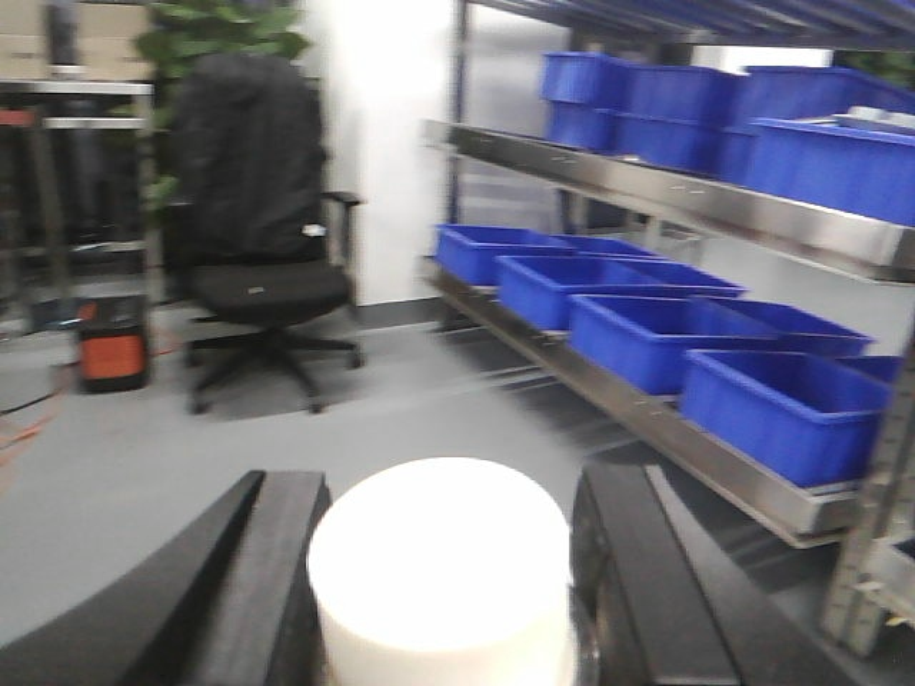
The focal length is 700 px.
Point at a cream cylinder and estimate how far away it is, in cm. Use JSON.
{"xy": [439, 558], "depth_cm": 9.5}
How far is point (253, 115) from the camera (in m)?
2.227
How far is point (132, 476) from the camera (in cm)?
201.4
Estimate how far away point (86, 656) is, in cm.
6.6
